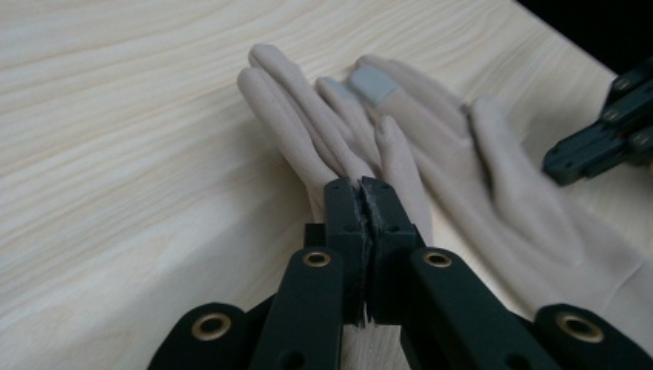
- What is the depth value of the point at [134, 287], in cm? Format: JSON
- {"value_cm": 12.1}
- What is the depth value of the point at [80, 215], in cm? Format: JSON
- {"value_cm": 12.8}
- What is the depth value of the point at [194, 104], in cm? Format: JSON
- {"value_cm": 17.1}
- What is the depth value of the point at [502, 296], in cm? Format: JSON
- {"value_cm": 16.7}
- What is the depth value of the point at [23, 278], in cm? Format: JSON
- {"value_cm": 11.3}
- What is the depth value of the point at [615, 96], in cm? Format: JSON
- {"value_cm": 20.4}
